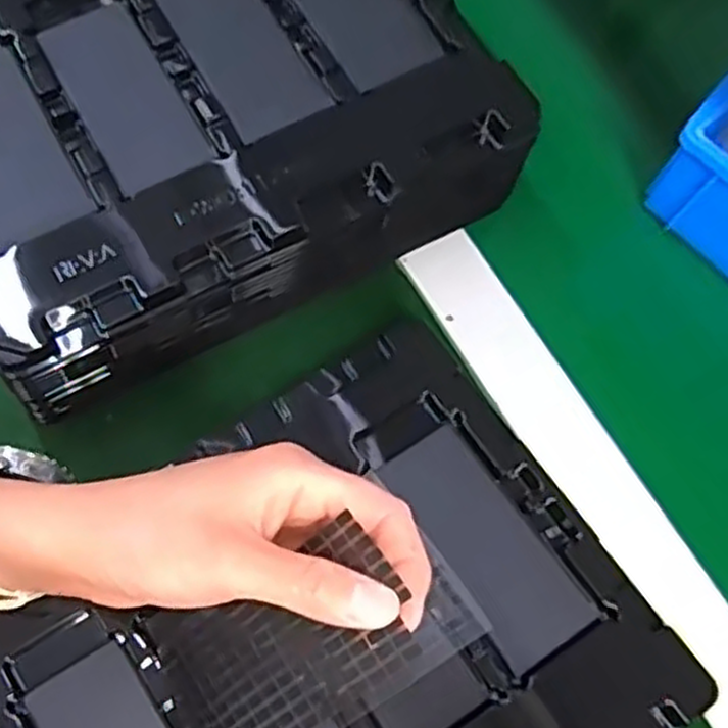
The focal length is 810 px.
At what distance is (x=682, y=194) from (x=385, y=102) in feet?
0.54

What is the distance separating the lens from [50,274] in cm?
34.1

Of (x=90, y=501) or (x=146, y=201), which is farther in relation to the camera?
(x=146, y=201)

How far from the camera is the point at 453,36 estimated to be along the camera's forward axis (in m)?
0.42

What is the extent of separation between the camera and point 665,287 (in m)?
0.63

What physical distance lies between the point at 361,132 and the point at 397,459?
154 millimetres

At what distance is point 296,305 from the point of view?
42.7 centimetres

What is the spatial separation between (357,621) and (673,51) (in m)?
0.51

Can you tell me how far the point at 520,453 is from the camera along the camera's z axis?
0.40 meters

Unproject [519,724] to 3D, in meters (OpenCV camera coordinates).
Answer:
(0.063, 0.153, 0.344)

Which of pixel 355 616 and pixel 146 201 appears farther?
pixel 146 201

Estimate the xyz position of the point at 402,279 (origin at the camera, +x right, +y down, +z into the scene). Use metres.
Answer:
(0.017, -0.043, 0.448)

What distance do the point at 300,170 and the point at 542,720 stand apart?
0.858 ft

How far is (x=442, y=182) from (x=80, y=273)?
17.9cm

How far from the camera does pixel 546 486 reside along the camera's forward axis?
392 millimetres

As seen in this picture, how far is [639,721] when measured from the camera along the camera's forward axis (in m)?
0.35

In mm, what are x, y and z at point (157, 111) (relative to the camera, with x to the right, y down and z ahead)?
(-114, -136, 443)

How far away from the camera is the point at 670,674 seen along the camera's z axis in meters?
0.36

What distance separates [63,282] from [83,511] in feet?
0.37

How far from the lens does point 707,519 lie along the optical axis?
599 mm
